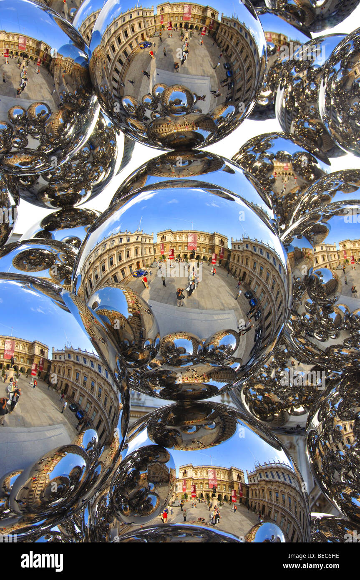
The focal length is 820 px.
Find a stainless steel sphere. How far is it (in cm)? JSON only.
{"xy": [185, 265], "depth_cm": 343.3}
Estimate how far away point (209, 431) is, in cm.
385.4
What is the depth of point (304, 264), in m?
4.081
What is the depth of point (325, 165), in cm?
508.5
